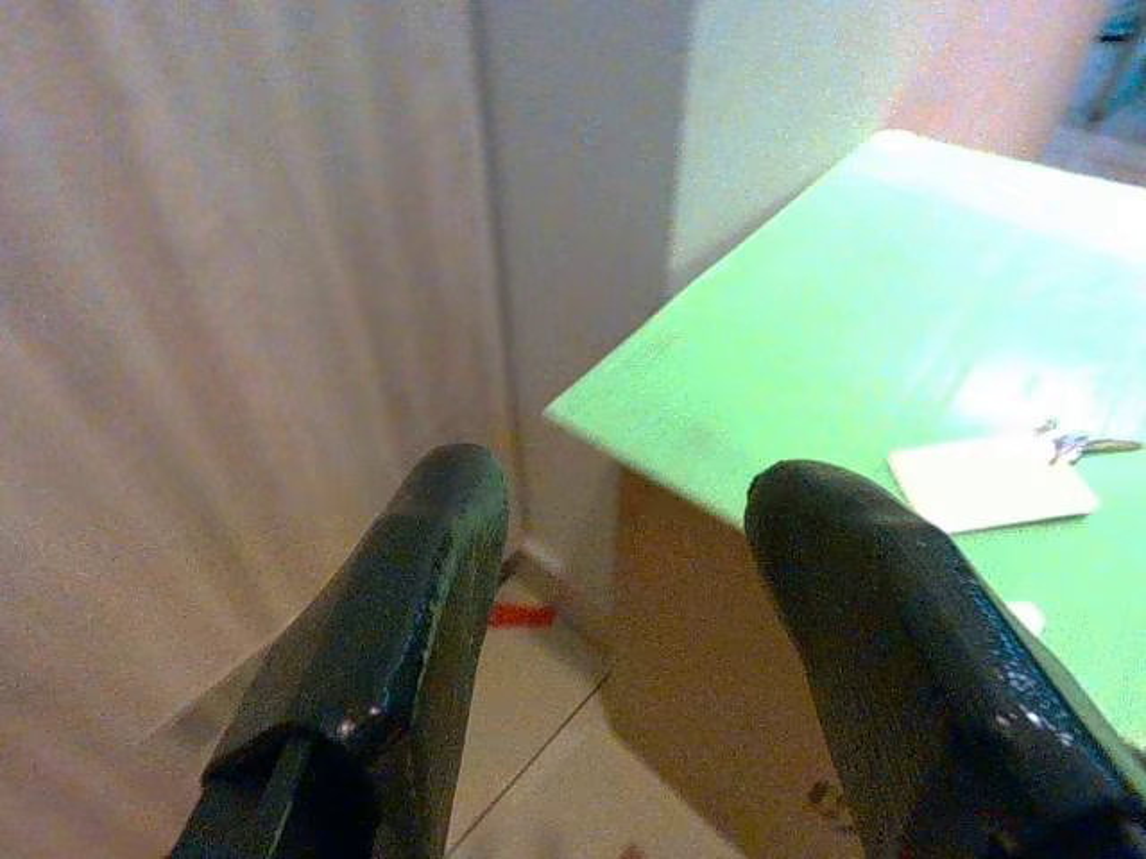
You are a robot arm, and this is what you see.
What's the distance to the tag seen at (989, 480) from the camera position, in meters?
0.353 m
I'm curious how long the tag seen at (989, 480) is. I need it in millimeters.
88 mm
